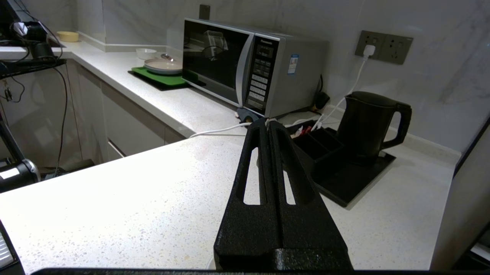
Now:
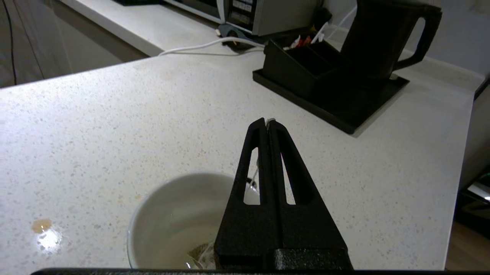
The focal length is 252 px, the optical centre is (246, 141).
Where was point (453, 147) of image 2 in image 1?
[431, 218]
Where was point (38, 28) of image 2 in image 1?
[83, 100]
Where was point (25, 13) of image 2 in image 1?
[76, 89]
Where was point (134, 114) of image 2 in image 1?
[178, 189]
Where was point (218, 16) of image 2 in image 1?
[237, 102]
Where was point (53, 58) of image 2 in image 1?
[91, 124]
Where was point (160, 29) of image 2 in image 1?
[191, 112]
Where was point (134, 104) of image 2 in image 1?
[177, 181]
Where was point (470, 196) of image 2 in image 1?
[483, 262]
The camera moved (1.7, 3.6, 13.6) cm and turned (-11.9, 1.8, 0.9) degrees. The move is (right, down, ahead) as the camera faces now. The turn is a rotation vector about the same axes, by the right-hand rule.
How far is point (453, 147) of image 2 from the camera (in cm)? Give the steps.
Match in image 1: (431, 218)
Lens distortion: small
Without the rotation = (431, 218) rotated by (11.9, -1.8, -0.9) degrees = (413, 160)
Disparity in x = 413 - 453 = -40 px
Pixels from centre = 413 - 246 = 167 px
Depth = (focal length * move right - pixels from centre * move ahead) / disparity = (252 * 1.7 - 167 * 13.6) / (-40) = (428.4 - 2271.2) / (-40) = -1842.8 / (-40) = 46.1 cm
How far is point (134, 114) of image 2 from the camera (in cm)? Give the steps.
Match in image 1: (178, 189)
Lens distortion: small
Without the rotation = (178, 189) rotated by (11.9, -1.8, -0.9) degrees = (171, 137)
Disparity in x = 171 - 134 = 37 px
Pixels from centre = 171 - 246 = -75 px
Depth = (focal length * move right - pixels from centre * move ahead) / disparity = (252 * 1.7 - (-75) * 13.6) / 37 = (428.4 - (-1020)) / 37 = 1448.4 / 37 = 39.1 cm
